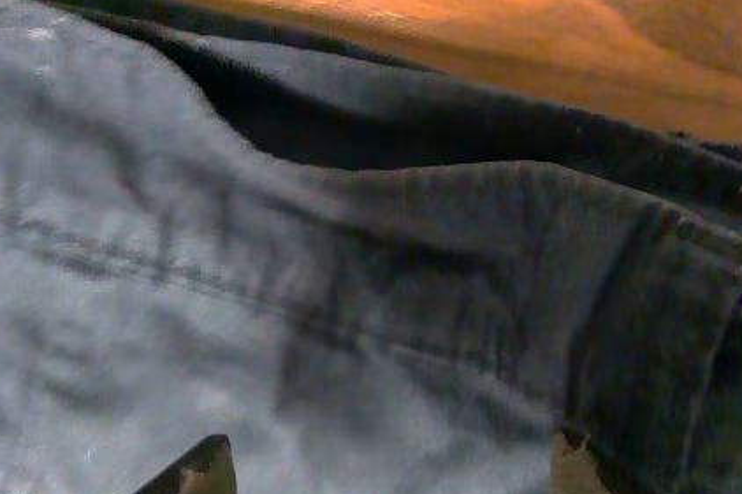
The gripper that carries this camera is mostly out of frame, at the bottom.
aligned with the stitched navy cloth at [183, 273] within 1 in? No
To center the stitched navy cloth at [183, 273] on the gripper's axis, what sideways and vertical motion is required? The in-plane displacement from the gripper axis to the stitched navy cloth at [183, 273] amounts to 4.0 cm left and 2.4 cm up.
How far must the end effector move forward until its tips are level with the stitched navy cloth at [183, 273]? Ignoring sideways offset, the stitched navy cloth at [183, 273] is ahead of the fingertips along the approach axis by 3.0 cm.
